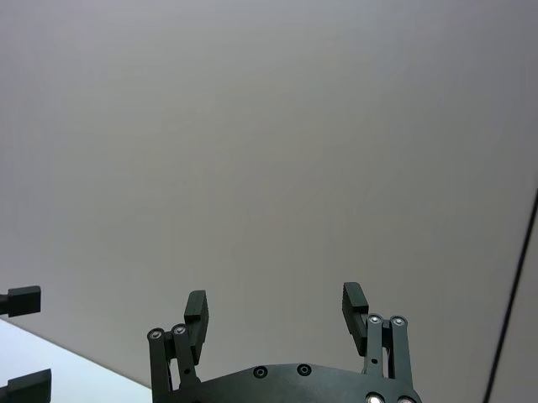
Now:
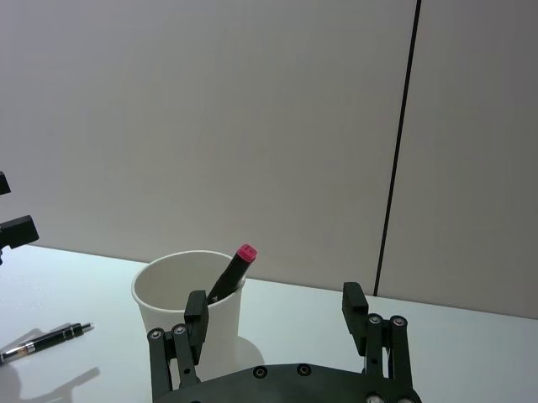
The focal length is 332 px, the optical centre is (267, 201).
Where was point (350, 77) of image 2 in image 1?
[456, 238]
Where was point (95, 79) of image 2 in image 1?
[168, 180]
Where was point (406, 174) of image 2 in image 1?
[520, 370]
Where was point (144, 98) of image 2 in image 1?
[213, 210]
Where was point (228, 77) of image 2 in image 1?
[311, 208]
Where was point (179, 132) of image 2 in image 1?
[242, 253]
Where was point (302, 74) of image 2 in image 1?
[398, 222]
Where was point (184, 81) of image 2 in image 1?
[261, 202]
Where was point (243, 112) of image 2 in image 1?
[320, 248]
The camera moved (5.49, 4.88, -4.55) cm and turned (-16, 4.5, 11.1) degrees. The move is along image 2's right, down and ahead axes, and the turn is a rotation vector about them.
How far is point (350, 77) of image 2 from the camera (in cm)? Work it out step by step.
Match in image 1: (456, 238)
Lens distortion: small
Corrected for the turn = (456, 238) rotated by (16, -4.5, -11.1) degrees = (421, 111)
Shift in x = 421 - 350 = 71 px
Pixels from centre = 421 - 267 = 154 px
Depth = (focal length · move right - pixels from centre · move ahead) / shift = (332 · 5.49 - 154 · (-4.55)) / 71 = (1822.68 - (-700.7)) / 71 = 2523.38 / 71 = 35.5 cm
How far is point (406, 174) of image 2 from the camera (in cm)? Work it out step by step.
Match in image 1: (520, 370)
Lens distortion: small
Corrected for the turn = (520, 370) rotated by (16, -4.5, -11.1) degrees = (481, 219)
Shift in x = 481 - 406 = 75 px
Pixels from centre = 481 - 267 = 214 px
Depth = (focal length · move right - pixels from centre · move ahead) / shift = (332 · 5.49 - 214 · (-4.55)) / 75 = (1822.68 - (-973.7)) / 75 = 2796.38 / 75 = 37.3 cm
